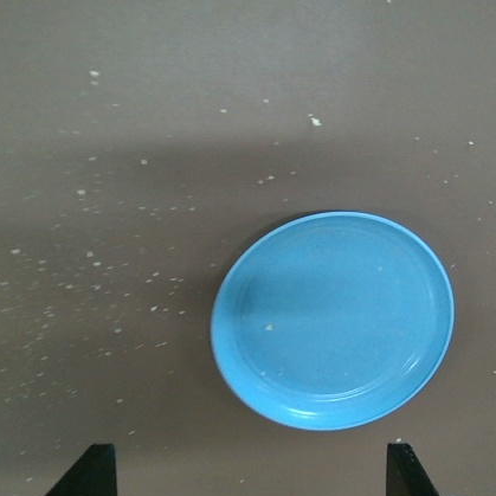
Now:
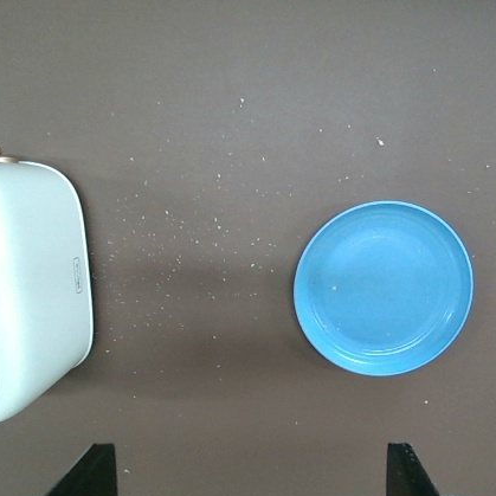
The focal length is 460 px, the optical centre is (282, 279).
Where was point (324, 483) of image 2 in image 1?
out of view
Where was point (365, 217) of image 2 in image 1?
[301, 232]
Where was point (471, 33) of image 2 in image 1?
out of view
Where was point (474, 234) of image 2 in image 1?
[453, 237]
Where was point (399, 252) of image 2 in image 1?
[353, 273]
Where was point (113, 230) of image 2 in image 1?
out of view
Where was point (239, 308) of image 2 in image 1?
[146, 363]
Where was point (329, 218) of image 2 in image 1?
[252, 235]
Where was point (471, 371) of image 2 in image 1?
[453, 399]
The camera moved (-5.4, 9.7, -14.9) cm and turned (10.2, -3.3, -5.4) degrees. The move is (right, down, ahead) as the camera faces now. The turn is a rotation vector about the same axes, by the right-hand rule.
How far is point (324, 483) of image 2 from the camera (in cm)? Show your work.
Same point in image 1: out of view, so can't triangulate
Depth ≈ 57.7 cm
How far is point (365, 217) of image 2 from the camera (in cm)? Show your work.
Same point in image 1: (301, 232)
Lens distortion: small
With the camera's turn undone = (301, 232) rotated by (-10.2, 3.3, 5.4) degrees = (328, 317)
Shift in y = 317 − 217 = 100 px
Pixels from centre = 317 − 279 = 38 px
Depth = (focal length × move down − pixels from centre × move ahead) ÷ shift = (460 × 9.7 − 38 × (-14.9)) ÷ 100 = (4462 − (-566.2)) ÷ 100 = 5028.2 ÷ 100 = 50.3 cm
